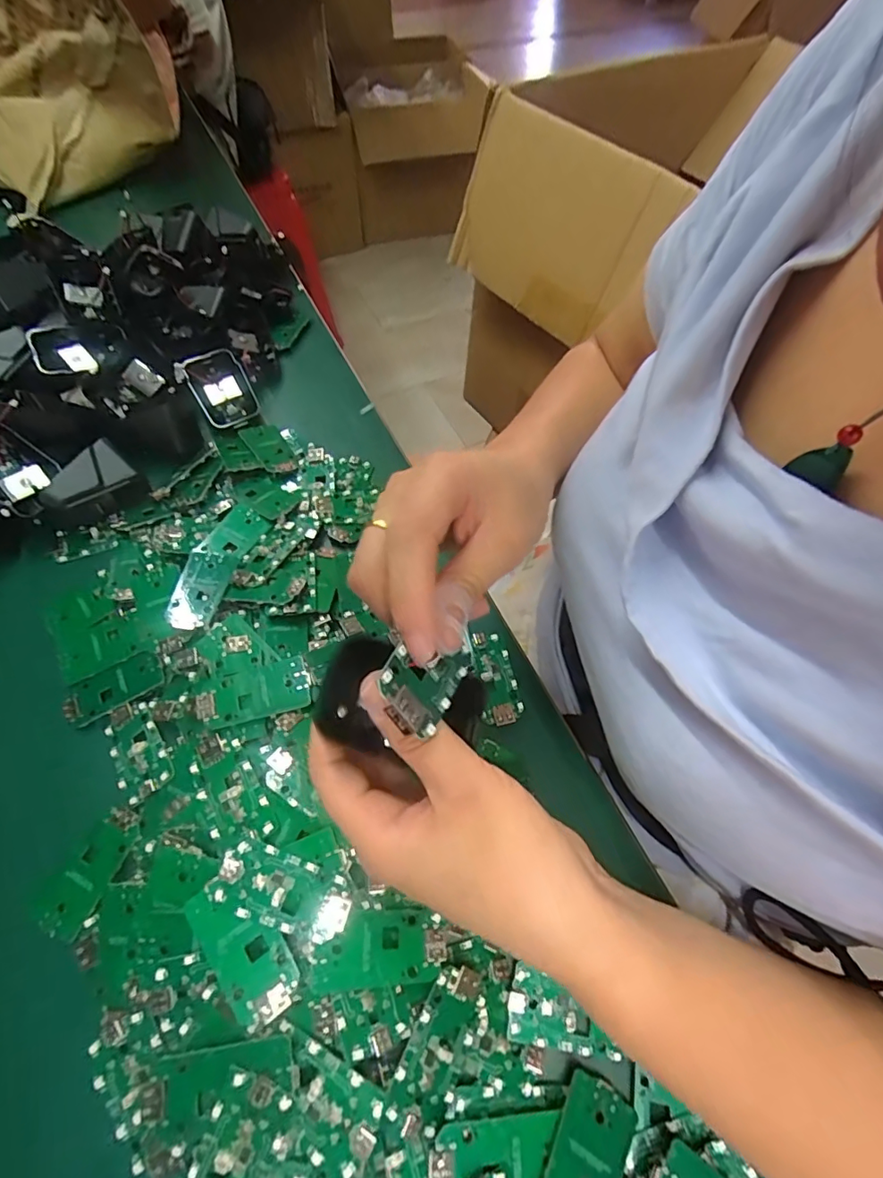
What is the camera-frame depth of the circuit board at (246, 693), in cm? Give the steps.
Edges: (194, 709), (312, 677)
Physical size parallel to the image plane: about 7.2 cm
Apparent size = sqrt((312 - 194)^2 + (709 - 677)^2) = 122 px
Focal length: about 520 px
Distance from the camera = focal length * physical size / apparent size = 520 * 7.2 / 122 = 30.7 cm
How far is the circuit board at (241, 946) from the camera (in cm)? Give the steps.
Edges: (211, 882), (280, 1016)
Physical size parallel to the image plane: about 7.0 cm
Apparent size = sqrt((280 - 211)^2 + (1016 - 882)^2) = 151 px
Distance from the camera = focal length * physical size / apparent size = 520 * 7.0 / 151 = 24.1 cm
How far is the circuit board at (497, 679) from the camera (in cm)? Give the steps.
Edges: (485, 630), (504, 726)
Physical size parallel to the image plane: about 6.5 cm
Apparent size = sqrt((504 - 485)^2 + (726 - 630)^2) = 98 px
Distance from the camera = focal length * physical size / apparent size = 520 * 6.5 / 98 = 34.5 cm
